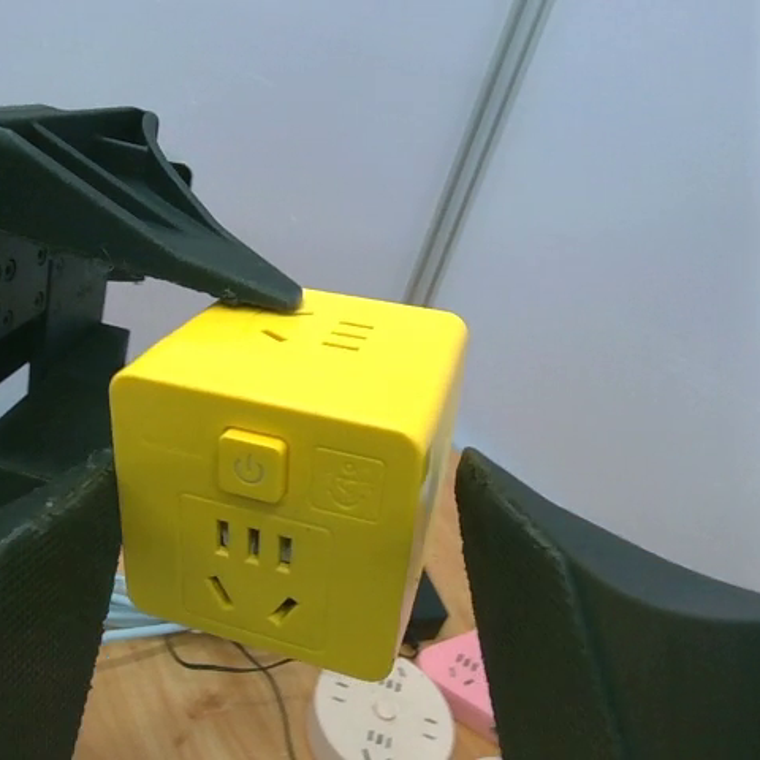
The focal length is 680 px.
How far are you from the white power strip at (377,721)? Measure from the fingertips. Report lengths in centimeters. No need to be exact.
38

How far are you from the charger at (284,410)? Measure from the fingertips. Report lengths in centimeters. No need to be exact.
4

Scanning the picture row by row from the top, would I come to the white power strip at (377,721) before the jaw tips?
no

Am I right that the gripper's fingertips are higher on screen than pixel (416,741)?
yes

